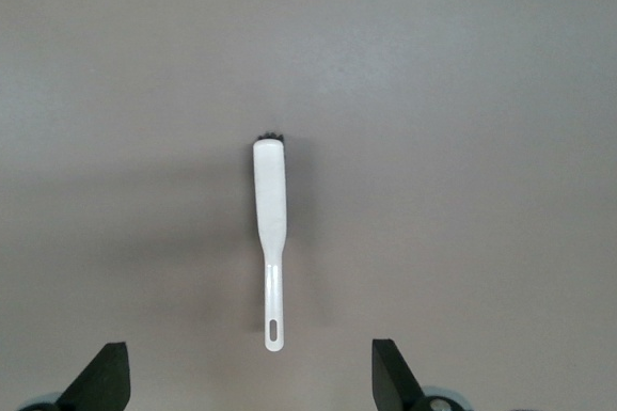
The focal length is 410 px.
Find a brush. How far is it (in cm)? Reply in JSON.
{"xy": [271, 227], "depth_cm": 55.8}
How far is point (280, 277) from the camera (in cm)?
57.4
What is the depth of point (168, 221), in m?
0.596
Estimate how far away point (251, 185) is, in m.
0.579
